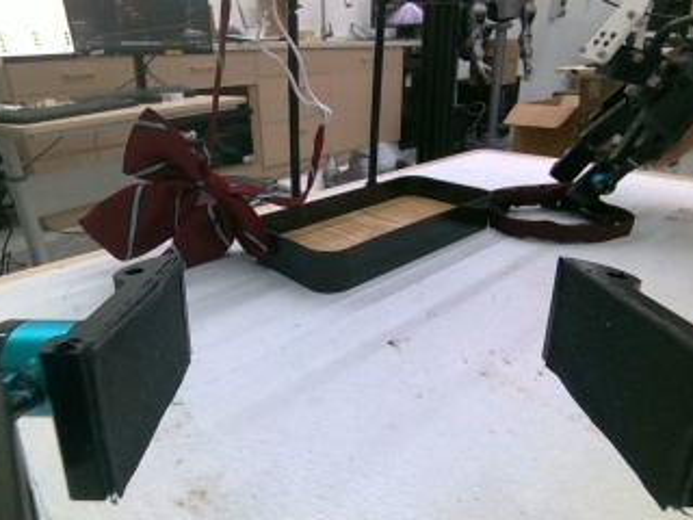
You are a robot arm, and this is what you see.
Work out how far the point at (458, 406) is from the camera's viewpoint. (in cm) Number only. 21.5
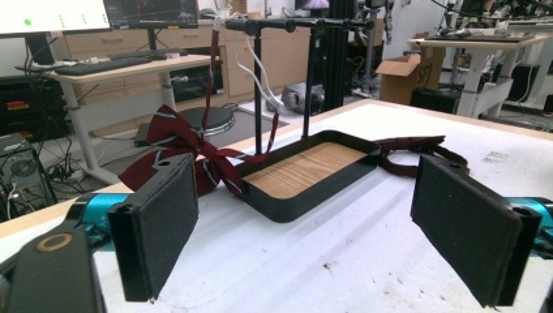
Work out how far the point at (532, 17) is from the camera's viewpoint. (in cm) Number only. 162.8
